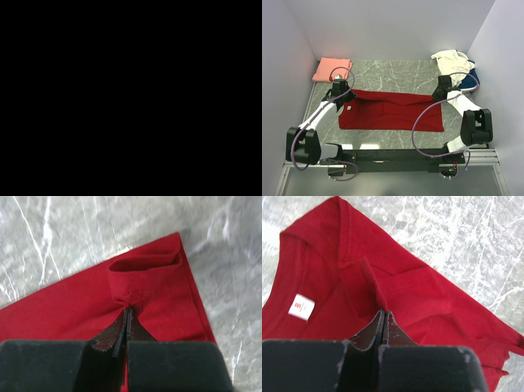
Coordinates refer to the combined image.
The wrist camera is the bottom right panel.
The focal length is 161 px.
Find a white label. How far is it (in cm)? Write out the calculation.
Pixel: (301, 306)
Edges: (297, 316), (307, 298)
Apparent size = √((307 − 297)² + (316 − 298)²) = 21 px
True size ≈ 2.7 cm
Depth = focal length × true size ÷ apparent size = 161 × 2.7 ÷ 21 = 20.7 cm
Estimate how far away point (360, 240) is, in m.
0.22
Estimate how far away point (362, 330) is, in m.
0.10
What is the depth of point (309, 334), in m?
0.21
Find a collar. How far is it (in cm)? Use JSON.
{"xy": [343, 233], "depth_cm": 21.1}
